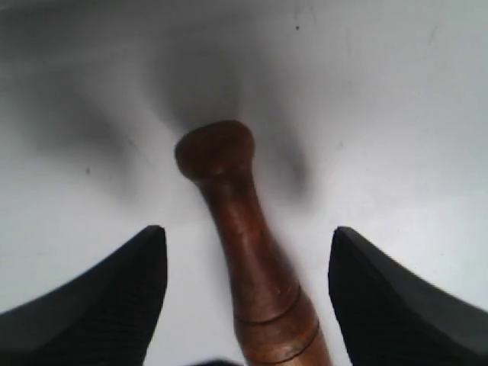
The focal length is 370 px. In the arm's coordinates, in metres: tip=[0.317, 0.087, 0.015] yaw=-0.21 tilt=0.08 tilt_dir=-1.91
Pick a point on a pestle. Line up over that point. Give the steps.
Pestle: pixel (248, 259)
Where the gripper would land: (248, 265)
Gap right in the image ≈ 0.001 m
Gap up in the image ≈ 0.002 m
Image right, in the arm's axes = (cos(yaw), sin(yaw)) = (cos(-0.21), sin(-0.21)) = (0.978, -0.208)
Image up, in the arm's axes = (-sin(yaw), cos(yaw)) = (0.208, 0.978)
Move = gap right × image right + gap up × image up = 0.001 × (0.978, -0.208) + 0.002 × (0.208, 0.978) = (0.001, 0.002) m
Target = tip + move = (0.317, 0.087) + (0.001, 0.002) = (0.318, 0.089) m
Distance to move = √(0.001² + 0.002²) = 0.002 m
Lined up before the move (within 0.02 m)? 0.002 < 0.02, so yes
